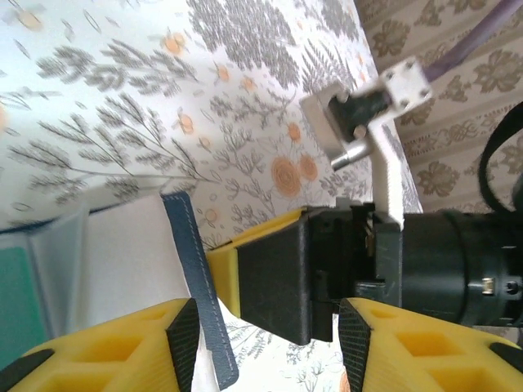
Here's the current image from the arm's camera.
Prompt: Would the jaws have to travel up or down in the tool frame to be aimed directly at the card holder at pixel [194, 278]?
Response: down

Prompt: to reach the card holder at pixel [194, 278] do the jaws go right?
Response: no

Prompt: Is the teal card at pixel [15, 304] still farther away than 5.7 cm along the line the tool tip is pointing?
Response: no

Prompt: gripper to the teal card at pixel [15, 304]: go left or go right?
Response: left

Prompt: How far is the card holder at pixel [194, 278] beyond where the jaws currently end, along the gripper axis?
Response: roughly 5.7 cm

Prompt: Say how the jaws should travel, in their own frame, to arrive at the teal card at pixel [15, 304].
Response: left 10.4 cm, down 2.5 cm, forward 2.7 cm

